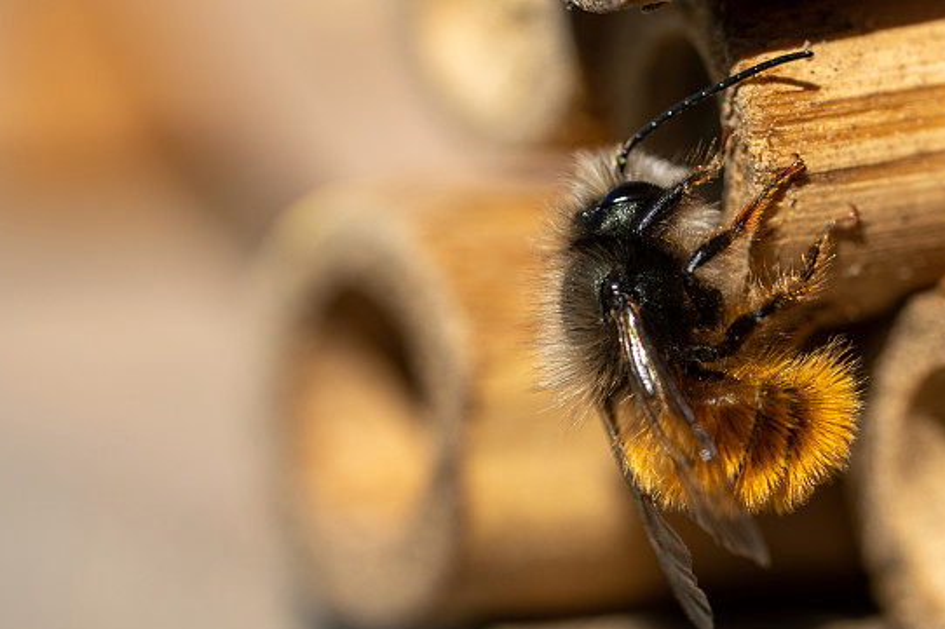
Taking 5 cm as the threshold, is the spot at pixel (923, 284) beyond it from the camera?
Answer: Yes
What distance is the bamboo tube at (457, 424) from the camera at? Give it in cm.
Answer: Roughly 7.6 cm
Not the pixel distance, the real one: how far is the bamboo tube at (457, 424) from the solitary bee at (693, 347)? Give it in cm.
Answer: Roughly 1.2 cm
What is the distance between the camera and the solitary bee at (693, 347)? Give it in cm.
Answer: Roughly 6.7 cm
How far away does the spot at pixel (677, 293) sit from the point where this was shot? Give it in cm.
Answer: Roughly 6.6 cm
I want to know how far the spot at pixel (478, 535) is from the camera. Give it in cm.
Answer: Roughly 7.6 cm
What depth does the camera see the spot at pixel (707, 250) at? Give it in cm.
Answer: Roughly 6.5 cm
